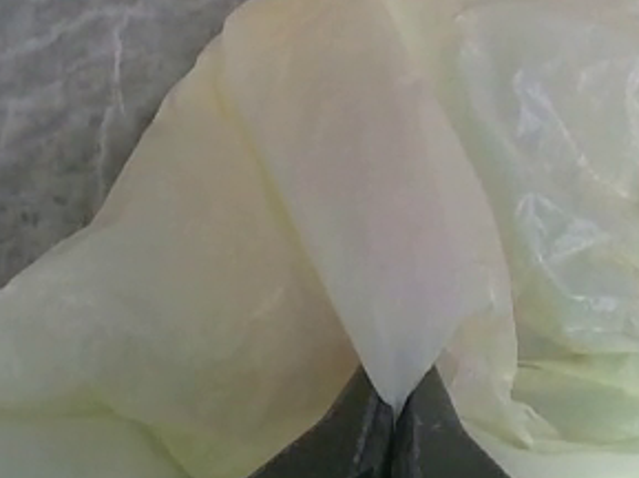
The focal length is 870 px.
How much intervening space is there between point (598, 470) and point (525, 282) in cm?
3.9

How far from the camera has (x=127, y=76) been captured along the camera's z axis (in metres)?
0.23

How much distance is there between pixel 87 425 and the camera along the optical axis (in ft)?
0.68

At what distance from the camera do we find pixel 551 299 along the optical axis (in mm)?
169

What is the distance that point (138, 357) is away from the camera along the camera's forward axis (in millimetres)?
201

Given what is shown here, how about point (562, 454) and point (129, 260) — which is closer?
point (562, 454)

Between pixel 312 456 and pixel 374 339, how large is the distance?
4.8 cm

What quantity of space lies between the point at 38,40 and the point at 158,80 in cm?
3.0

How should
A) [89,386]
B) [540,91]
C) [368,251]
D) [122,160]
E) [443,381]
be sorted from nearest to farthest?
[443,381] → [368,251] → [540,91] → [89,386] → [122,160]

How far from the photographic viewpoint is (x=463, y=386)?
5.64 inches

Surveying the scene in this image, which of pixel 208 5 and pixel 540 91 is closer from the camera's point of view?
pixel 540 91

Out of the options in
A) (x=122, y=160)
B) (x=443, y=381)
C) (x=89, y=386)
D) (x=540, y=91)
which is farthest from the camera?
(x=122, y=160)

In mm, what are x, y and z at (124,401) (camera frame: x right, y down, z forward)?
(-44, 37, 203)

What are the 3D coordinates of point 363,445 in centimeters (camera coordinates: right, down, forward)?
(0.5, 2.4, 10.1)

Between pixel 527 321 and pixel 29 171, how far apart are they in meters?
0.13

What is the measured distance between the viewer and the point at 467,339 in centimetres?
14.6

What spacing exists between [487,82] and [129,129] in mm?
100

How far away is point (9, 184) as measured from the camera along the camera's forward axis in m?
0.22

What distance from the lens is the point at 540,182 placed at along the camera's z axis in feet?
0.57

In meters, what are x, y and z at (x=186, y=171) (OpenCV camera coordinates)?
(-0.030, -0.016, 0.209)

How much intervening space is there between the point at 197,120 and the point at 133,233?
1.21 inches

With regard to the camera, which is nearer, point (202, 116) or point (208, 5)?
point (202, 116)

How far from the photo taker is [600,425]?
6.49 inches
